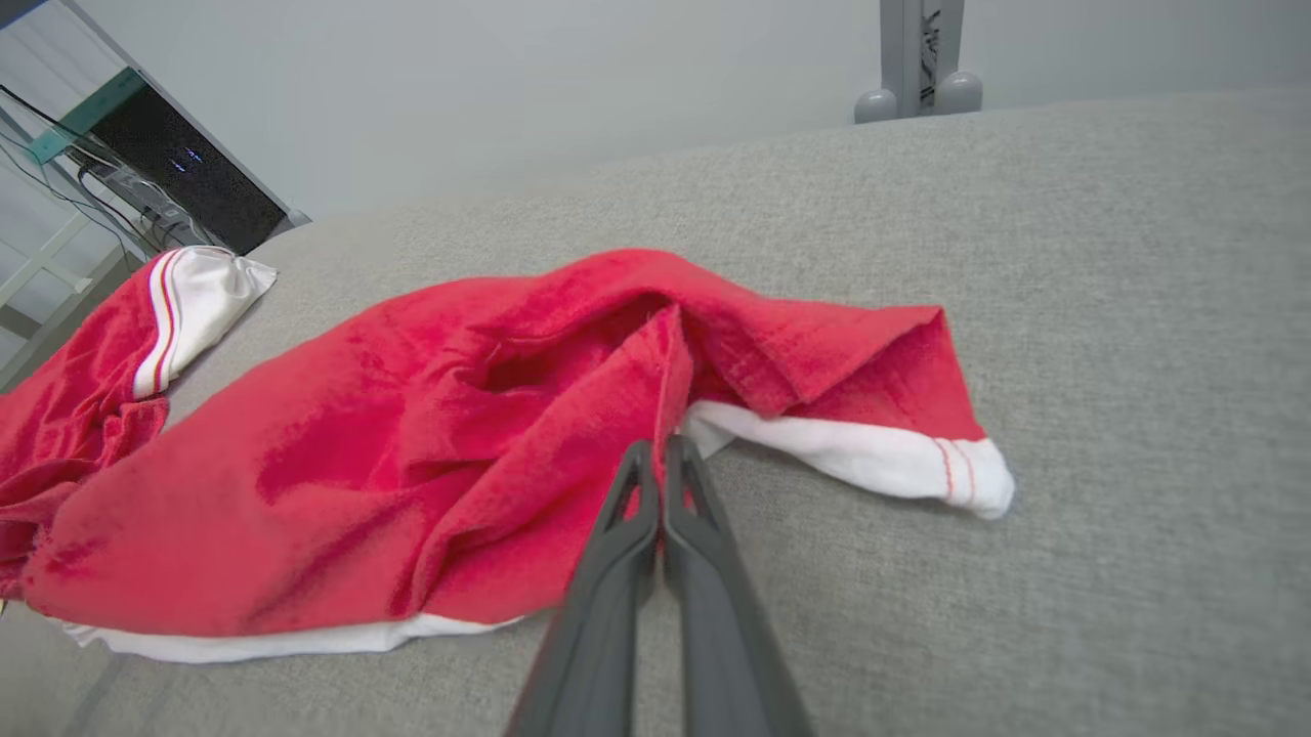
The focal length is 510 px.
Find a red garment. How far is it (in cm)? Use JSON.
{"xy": [410, 460], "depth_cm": 14.3}
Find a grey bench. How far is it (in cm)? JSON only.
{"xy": [1106, 257], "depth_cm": 16.3}
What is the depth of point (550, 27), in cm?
50.6
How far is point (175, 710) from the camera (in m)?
0.179
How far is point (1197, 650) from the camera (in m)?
0.098
